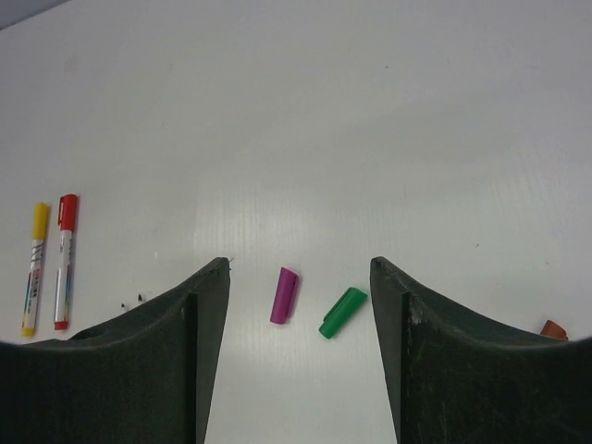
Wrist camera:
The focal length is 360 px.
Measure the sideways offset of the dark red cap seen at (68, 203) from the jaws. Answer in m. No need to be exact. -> 0.25 meters to the left
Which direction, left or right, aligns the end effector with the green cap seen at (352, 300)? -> right
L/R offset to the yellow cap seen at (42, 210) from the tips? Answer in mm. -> 285 millimeters to the left
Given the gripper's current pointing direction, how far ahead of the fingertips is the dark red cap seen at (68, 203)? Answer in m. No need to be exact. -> 0.18 meters
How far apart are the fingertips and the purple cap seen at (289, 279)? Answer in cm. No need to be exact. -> 13 centimeters
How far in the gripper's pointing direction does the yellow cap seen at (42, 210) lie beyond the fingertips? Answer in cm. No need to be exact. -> 18 centimeters
